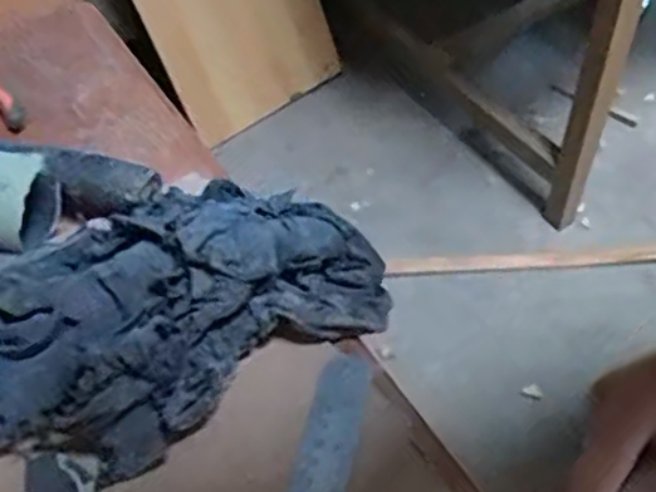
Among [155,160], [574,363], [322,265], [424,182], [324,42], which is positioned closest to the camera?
[322,265]

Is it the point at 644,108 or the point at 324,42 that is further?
the point at 324,42

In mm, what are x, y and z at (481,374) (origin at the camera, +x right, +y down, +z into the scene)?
(253, 209, 1270)

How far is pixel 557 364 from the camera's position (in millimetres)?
1273

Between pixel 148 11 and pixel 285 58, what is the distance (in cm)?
35.5

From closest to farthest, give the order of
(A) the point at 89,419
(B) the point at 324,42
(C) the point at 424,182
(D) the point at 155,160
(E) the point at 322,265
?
1. (A) the point at 89,419
2. (E) the point at 322,265
3. (D) the point at 155,160
4. (C) the point at 424,182
5. (B) the point at 324,42

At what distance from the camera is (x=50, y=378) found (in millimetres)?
403

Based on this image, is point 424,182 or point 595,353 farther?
point 424,182

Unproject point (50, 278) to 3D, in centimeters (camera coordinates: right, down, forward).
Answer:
(-14.6, 1.6, 43.7)

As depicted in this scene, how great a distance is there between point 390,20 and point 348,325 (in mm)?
1555

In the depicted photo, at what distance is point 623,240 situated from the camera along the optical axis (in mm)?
1423

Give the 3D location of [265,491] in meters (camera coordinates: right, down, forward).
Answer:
(-0.029, 0.121, 0.399)

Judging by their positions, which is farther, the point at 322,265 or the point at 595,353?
the point at 595,353

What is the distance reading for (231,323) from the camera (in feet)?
1.404

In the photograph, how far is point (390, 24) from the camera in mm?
1860

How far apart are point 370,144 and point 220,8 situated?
43.8cm

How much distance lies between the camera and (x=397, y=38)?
181.0 cm

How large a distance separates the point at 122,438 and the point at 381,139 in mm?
1299

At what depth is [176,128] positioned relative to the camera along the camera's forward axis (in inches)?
22.66

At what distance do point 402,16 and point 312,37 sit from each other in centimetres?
24.6

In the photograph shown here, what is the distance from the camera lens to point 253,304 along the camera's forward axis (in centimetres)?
43.2

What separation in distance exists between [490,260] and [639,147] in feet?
1.496

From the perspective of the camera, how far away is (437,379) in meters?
1.265
